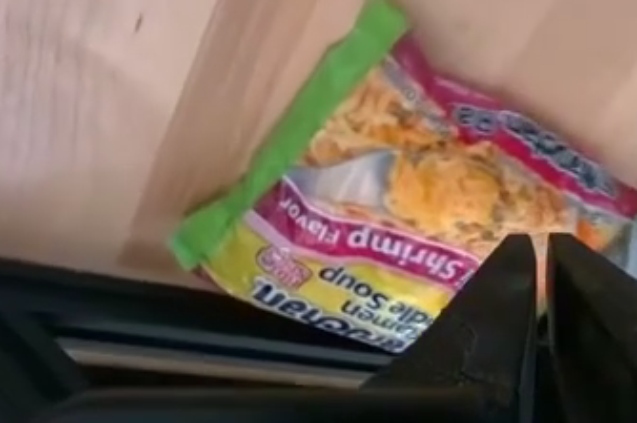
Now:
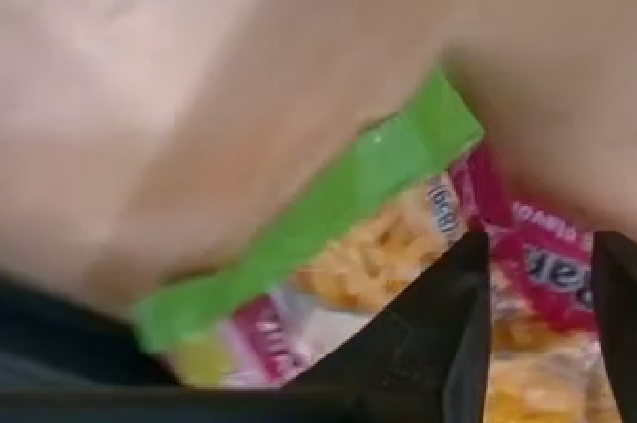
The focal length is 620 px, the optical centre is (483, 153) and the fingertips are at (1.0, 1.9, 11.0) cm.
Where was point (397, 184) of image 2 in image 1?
[363, 69]
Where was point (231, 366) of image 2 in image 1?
[261, 244]
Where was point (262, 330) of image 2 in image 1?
[280, 208]
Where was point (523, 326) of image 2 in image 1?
[452, 142]
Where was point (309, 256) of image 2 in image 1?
[308, 140]
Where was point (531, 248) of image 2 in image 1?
[455, 104]
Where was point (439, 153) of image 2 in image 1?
[386, 41]
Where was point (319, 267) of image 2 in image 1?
[316, 144]
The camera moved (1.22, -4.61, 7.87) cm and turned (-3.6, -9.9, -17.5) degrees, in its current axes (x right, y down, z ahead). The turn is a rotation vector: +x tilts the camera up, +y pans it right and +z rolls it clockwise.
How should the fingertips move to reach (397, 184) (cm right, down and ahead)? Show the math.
In image 1: (363, 69)
Lens distortion: small
With the camera's turn undone = (363, 69) rotated by (3.6, 9.9, 17.5) degrees = (506, 15)
Disparity in y = 15 - 184 = -169 px
Pixels from centre = 15 - 153 = -138 px
Depth = (focal length · move down - pixels from centre · move ahead) / disparity = (620 · (-4.61) - (-138) · 7.87) / (-169) = (-2858.2 - (-1086.06)) / (-169) = -1772.14 / (-169) = 10.5 cm
Right of the camera = (x - centre x) · depth / focal length = (397 - 483) · 10.5 / 620 = -1.5 cm
Down from the camera = (y - centre y) · depth / focal length = (184 - 153) · 10.5 / 620 = 0.5 cm
Offset = (right, down, depth) - fingertips = (-1.5, 0.5, 10.5) - (1.0, 1.9, 11.0) = (-2.5, -1.4, -0.5) cm
Is that point where the fingertips would close? maybe
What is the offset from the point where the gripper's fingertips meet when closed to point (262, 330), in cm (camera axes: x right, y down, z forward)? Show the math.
In image 1: (280, 208)
Lens distortion: small
With the camera's turn undone = (280, 208) rotated by (3.6, 9.9, 17.5) degrees = (391, 123)
Disparity in y = 123 - 330 = -207 px
Pixels from centre = 123 - 153 = -30 px
Depth = (focal length · move down - pixels from centre · move ahead) / disparity = (620 · (-4.61) - (-30) · 7.87) / (-207) = (-2858.2 - (-236.1)) / (-207) = -2622.1 / (-207) = 12.7 cm
Right of the camera = (x - centre x) · depth / focal length = (262 - 483) · 12.7 / 620 = -4.5 cm
Down from the camera = (y - centre y) · depth / focal length = (330 - 153) · 12.7 / 620 = 3.6 cm
Offset = (right, down, depth) - fingertips = (-4.5, 3.6, 12.7) - (1.0, 1.9, 11.0) = (-5.5, 1.7, 1.7) cm
Is that point where the fingertips would close? no
